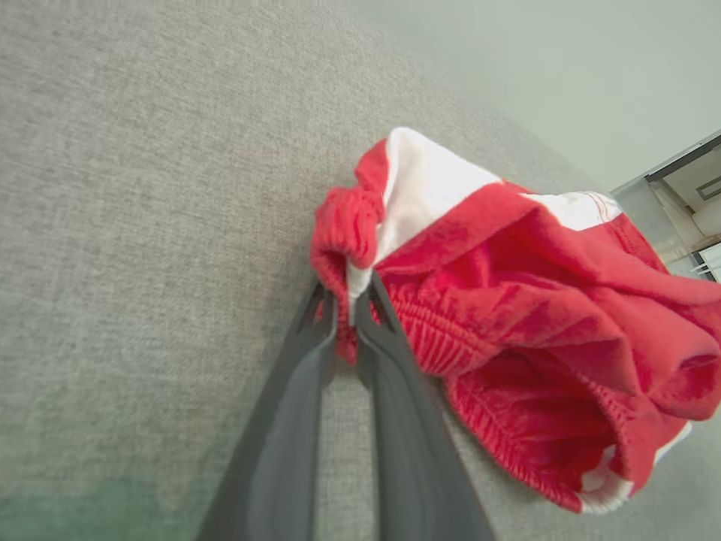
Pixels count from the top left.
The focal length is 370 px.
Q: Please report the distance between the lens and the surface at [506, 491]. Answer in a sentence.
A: The distance from the camera to the surface at [506, 491] is 14.6 cm.
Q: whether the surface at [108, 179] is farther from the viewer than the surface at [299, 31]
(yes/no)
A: no
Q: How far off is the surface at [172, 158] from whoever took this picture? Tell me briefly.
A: The surface at [172, 158] sits 11.1 cm from the camera.
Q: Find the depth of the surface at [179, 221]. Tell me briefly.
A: The depth of the surface at [179, 221] is 10.4 cm.
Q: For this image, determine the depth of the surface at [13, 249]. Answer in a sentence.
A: The image puts the surface at [13, 249] at a depth of 7.7 cm.
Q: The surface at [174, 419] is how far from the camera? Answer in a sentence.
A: Along the camera's viewing axis, the surface at [174, 419] is 8.5 cm out.
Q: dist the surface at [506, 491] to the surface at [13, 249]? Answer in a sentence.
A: The vector from the surface at [506, 491] to the surface at [13, 249] has a length of 17.7 cm.
